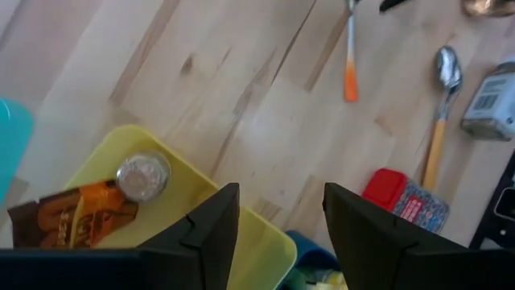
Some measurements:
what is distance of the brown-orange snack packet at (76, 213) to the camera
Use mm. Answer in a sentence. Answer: The camera is separated from the brown-orange snack packet at (76, 213) by 167 mm.
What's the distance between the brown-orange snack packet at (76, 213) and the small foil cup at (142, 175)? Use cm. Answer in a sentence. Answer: The segment joining the brown-orange snack packet at (76, 213) and the small foil cup at (142, 175) has a length of 4.8 cm.
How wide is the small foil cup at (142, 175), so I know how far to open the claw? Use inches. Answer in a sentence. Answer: Side to side, the width of the small foil cup at (142, 175) is about 1.6 in.
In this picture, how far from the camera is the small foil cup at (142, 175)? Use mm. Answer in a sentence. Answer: Looking through the camera, the small foil cup at (142, 175) is about 199 mm away.
